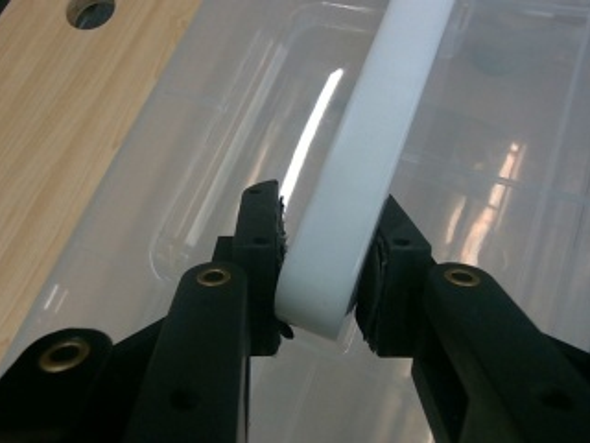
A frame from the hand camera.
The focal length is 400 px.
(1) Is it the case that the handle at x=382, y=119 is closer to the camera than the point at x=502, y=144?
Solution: Yes.
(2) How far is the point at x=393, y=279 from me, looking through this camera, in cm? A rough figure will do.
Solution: It's about 8 cm away.
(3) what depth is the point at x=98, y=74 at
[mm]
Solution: Somewhere near 363 mm.
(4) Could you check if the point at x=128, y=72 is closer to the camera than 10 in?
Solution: No.
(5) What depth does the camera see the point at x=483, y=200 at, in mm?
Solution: I'd say 316 mm.
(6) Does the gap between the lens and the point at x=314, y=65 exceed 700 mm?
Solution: No.
